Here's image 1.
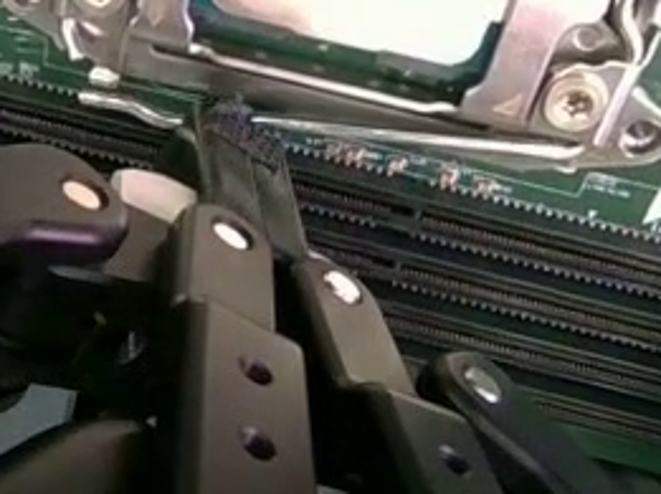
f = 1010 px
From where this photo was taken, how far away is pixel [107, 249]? 4.4 inches
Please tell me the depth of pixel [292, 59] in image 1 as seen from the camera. 5.8 inches
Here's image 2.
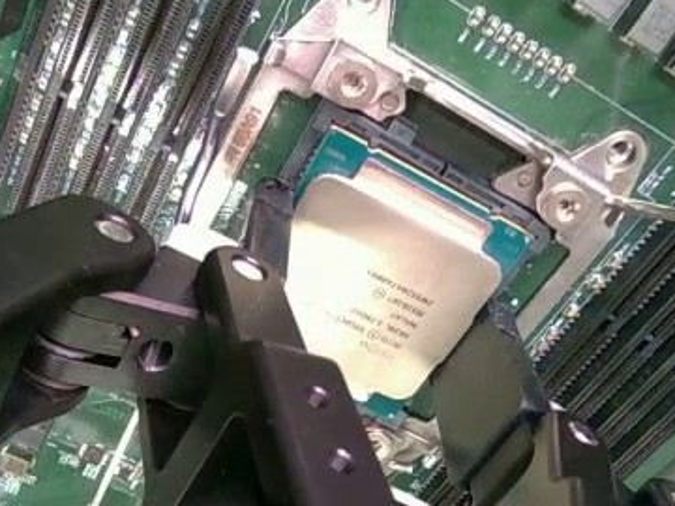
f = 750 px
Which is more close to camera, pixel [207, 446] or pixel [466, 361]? pixel [207, 446]
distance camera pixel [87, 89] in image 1 6.1 inches
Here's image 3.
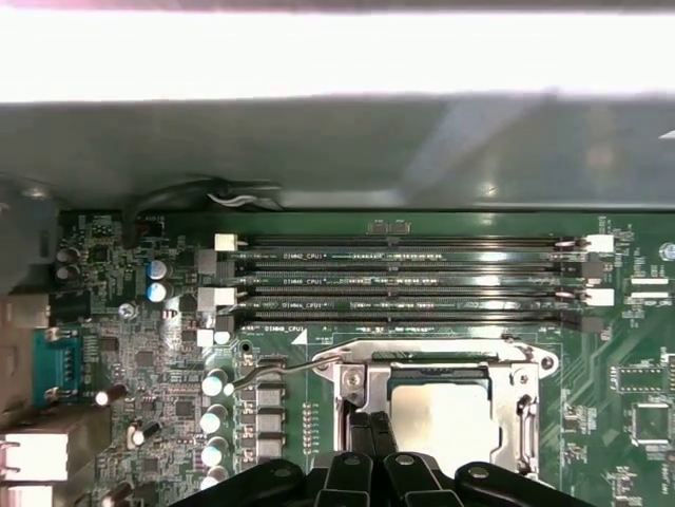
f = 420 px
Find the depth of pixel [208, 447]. 6.6 inches
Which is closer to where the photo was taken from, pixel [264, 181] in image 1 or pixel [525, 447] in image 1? pixel [525, 447] in image 1
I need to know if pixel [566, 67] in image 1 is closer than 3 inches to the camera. no
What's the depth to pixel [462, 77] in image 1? 5.8 inches
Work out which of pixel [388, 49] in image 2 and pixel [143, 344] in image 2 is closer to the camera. pixel [143, 344] in image 2
